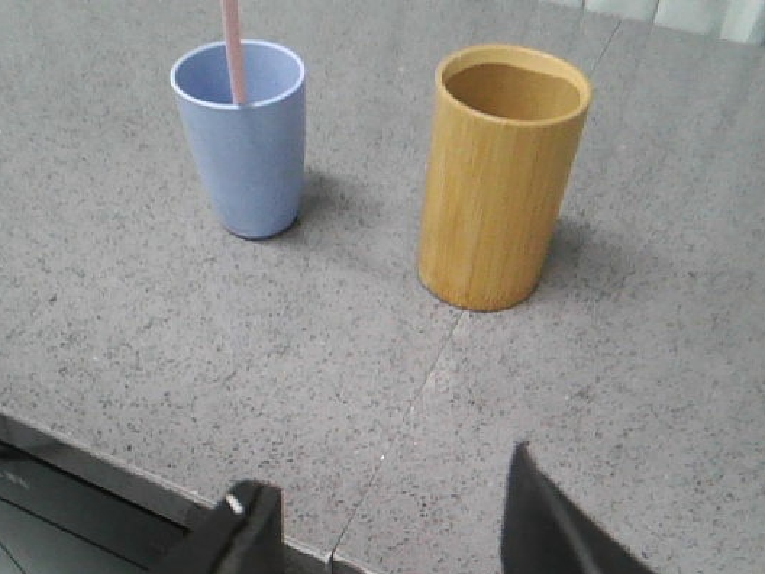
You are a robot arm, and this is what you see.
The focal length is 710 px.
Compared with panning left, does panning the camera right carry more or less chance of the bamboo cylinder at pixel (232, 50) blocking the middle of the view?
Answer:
Less.
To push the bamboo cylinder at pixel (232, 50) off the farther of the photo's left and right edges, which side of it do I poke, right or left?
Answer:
Left.
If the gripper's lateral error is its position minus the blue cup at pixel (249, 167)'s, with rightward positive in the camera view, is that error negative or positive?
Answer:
Positive.
